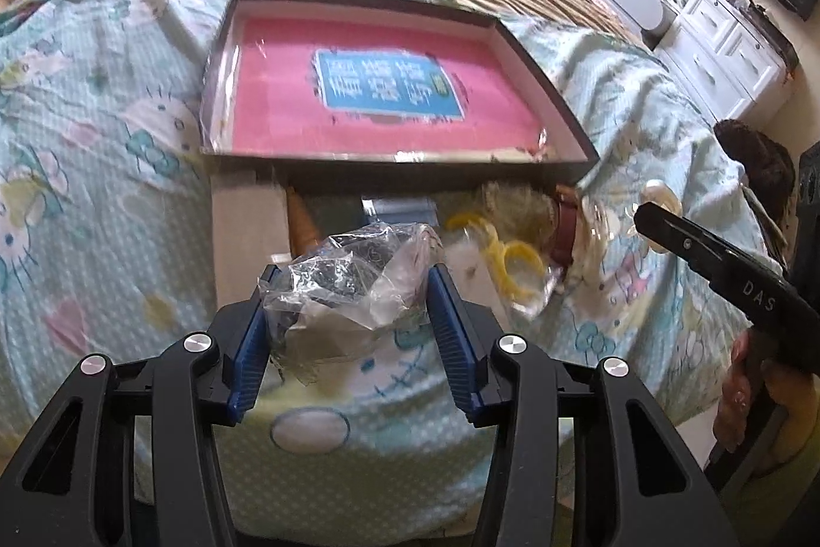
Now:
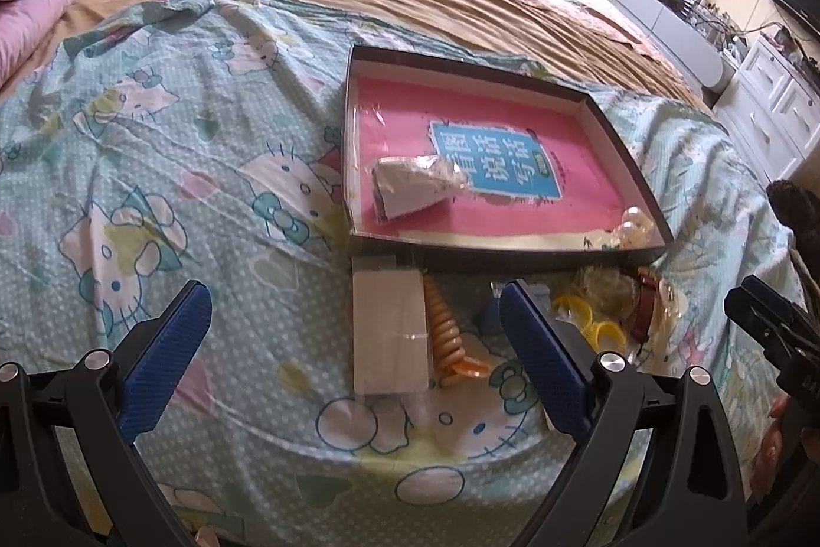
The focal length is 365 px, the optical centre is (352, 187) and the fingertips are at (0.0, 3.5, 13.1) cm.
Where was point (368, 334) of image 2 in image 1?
[224, 258]
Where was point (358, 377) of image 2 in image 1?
[219, 306]
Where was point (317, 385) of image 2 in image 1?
[181, 318]
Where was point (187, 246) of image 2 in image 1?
[68, 191]
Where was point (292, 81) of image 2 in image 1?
[178, 27]
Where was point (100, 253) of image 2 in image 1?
out of view
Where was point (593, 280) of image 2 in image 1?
[498, 198]
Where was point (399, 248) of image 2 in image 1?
[257, 165]
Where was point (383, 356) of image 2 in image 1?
[240, 279]
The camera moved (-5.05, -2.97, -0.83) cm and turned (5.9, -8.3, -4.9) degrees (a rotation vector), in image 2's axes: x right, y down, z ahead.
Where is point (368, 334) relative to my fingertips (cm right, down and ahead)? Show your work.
In image 1: (224, 258)
Lens distortion: too large to triangulate
Depth ≈ 18.4 cm
Right of the camera ≈ 0.8 cm
Down from the camera ≈ 7.9 cm
Offset = (right, down, depth) − fingertips = (0.8, 7.9, 18.4) − (0.0, 3.5, 13.1) = (0.8, 4.4, 5.3) cm
Between the fingers? no
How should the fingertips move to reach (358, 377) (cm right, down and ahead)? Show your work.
In image 1: (219, 306)
Lens distortion: too large to triangulate
Depth ≈ 17.4 cm
Right of the camera ≈ 0.3 cm
Down from the camera ≈ 10.0 cm
Offset = (right, down, depth) − fingertips = (0.3, 10.0, 17.4) − (0.0, 3.5, 13.1) = (0.3, 6.5, 4.3) cm
Between the fingers? no
